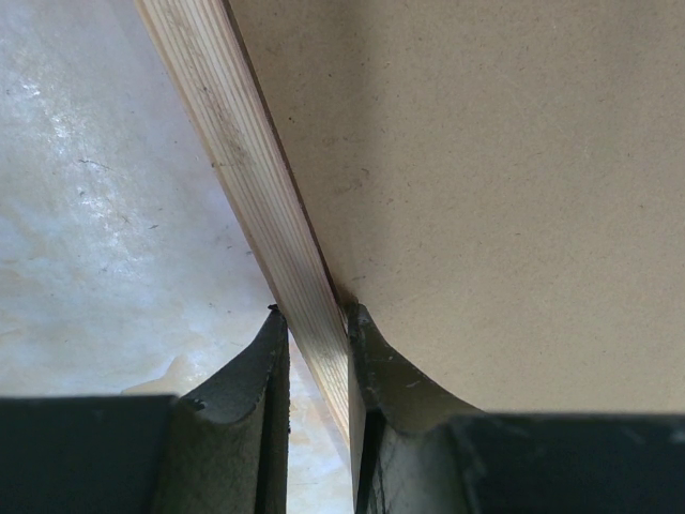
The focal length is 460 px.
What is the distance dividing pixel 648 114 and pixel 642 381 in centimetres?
13.3

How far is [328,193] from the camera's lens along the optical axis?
0.438ft

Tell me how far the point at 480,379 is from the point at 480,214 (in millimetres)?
78

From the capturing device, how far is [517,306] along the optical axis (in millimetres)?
173

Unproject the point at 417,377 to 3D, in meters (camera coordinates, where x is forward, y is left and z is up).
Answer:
(0.090, -0.014, -0.023)

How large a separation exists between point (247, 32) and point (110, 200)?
58 millimetres

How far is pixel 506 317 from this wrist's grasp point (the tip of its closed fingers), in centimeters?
7.3

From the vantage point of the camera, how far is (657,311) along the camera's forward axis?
19.0cm

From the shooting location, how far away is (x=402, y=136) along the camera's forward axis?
0.129m

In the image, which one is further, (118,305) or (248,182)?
(118,305)

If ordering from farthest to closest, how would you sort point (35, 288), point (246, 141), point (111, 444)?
point (35, 288), point (246, 141), point (111, 444)

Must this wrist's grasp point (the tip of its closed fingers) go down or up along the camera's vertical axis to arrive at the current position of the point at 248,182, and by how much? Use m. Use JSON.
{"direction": "up", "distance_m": 0.038}

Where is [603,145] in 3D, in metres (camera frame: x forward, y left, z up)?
(0.143, -0.079, 0.034)

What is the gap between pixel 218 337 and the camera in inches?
6.21

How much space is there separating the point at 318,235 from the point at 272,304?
3.1 cm

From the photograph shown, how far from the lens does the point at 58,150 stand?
114 millimetres

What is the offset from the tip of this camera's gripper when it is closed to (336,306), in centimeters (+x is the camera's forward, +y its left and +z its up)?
(0.0, -0.5, 0.3)

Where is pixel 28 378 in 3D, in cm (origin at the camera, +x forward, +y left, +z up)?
(15.1, 10.7, -4.1)

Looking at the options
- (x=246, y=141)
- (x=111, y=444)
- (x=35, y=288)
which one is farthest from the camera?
(x=35, y=288)

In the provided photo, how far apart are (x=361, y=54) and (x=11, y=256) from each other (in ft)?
0.366

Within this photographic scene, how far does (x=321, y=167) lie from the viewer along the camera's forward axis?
0.424 ft

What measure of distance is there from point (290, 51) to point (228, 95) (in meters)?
0.019

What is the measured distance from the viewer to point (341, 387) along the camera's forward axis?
0.553ft

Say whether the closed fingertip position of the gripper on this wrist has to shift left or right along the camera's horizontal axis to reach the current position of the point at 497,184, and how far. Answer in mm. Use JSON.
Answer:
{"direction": "right", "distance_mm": 54}

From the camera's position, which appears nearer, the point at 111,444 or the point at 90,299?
the point at 111,444

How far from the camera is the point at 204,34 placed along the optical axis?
99 millimetres

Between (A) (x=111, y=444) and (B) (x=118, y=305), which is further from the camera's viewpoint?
(B) (x=118, y=305)
